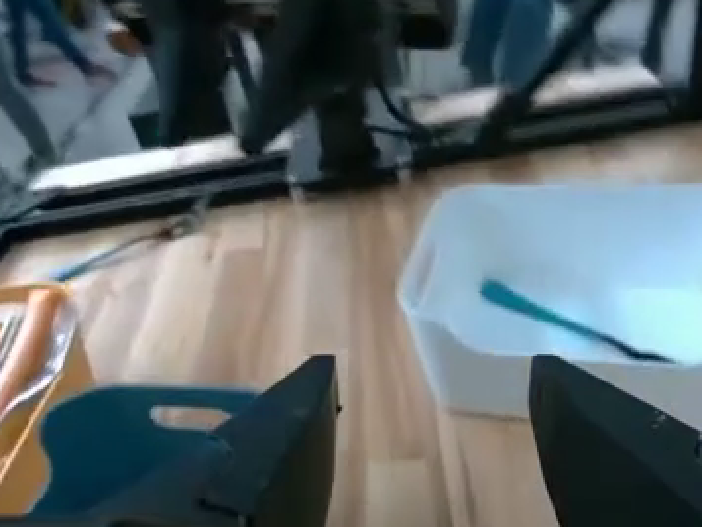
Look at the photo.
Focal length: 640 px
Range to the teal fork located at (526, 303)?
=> 17.2 inches.
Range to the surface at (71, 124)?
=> 135.5 inches.
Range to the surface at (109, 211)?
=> 26.4 inches.
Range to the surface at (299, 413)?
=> 3.2 inches.
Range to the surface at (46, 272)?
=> 24.3 inches.
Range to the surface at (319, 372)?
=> 3.8 inches.
